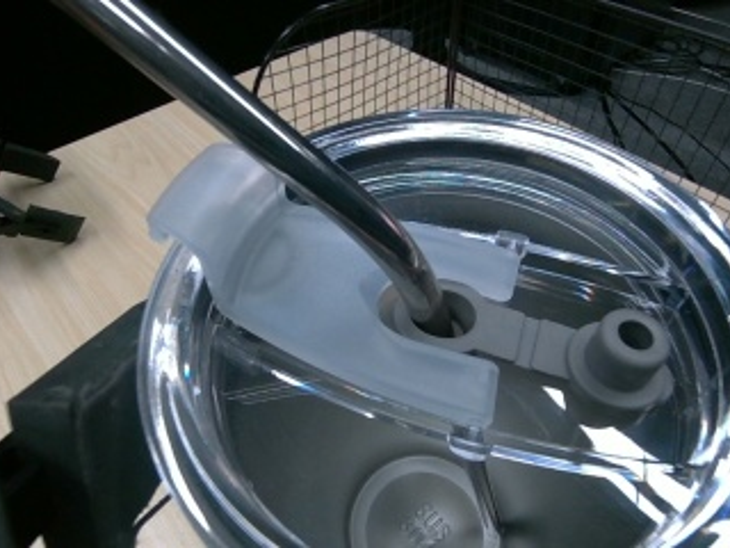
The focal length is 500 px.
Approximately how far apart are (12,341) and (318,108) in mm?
347

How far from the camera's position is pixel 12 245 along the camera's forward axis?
0.42 metres

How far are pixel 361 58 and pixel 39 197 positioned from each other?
0.38m

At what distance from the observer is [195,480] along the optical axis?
0.07 metres

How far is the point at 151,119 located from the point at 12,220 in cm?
21.0

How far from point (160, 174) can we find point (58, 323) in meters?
0.17

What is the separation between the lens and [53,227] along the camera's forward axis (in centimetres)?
39.2

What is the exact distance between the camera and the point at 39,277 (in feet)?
1.30

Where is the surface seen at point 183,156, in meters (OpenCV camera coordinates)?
(-0.175, -0.114, 0.492)

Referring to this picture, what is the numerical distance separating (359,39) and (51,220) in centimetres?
43.8

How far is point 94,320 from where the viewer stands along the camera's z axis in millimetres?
365

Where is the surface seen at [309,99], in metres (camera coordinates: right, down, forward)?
(-0.060, -0.192, 0.549)

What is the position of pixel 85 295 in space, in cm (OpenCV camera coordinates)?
(-20.7, 1.6, 38.2)

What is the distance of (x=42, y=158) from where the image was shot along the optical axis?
1.502 feet

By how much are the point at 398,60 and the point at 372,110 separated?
0.367ft

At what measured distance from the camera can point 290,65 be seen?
0.61 m

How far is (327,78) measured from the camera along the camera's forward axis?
1.904 ft

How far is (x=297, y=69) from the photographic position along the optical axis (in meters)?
0.60
